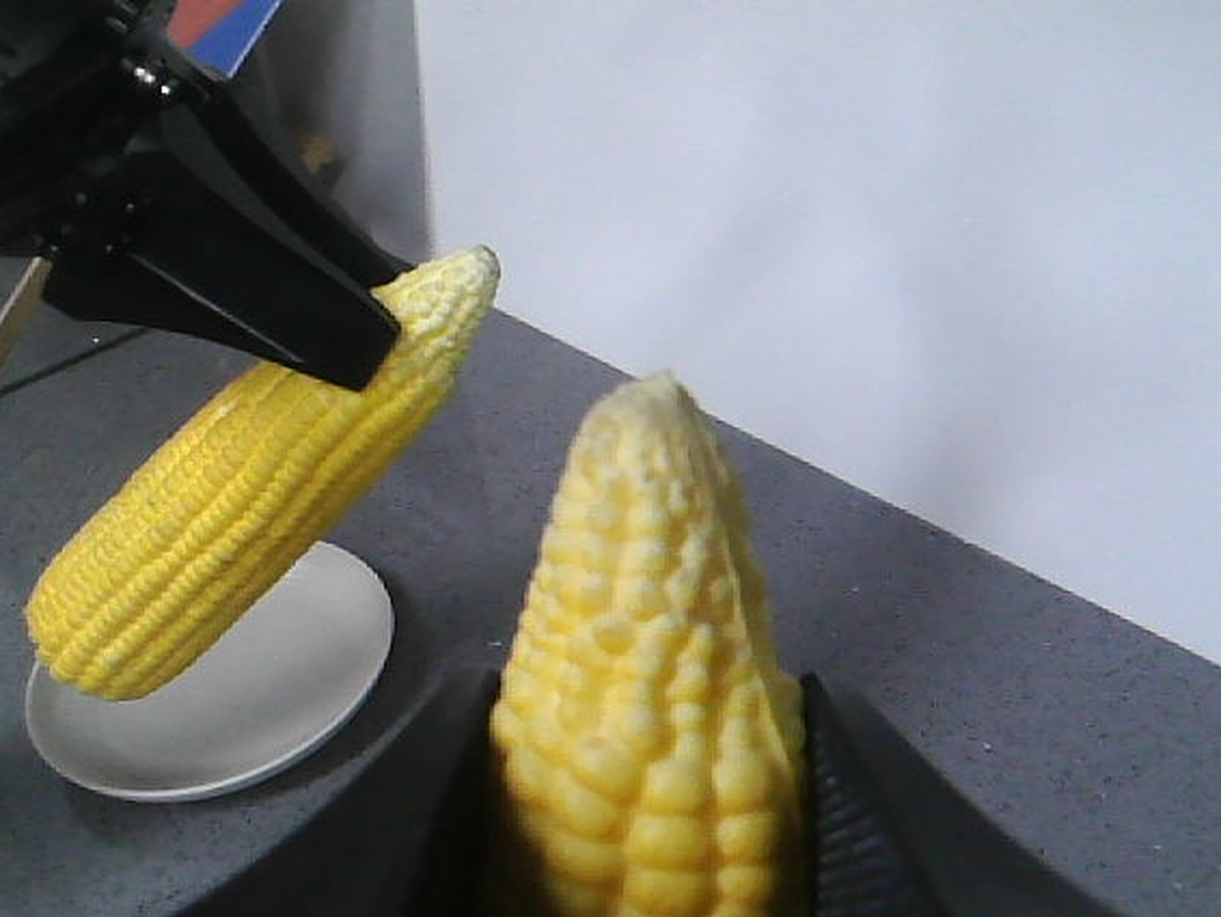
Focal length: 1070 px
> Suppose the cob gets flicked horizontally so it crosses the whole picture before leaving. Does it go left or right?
right
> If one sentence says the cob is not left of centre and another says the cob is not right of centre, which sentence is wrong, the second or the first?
the first
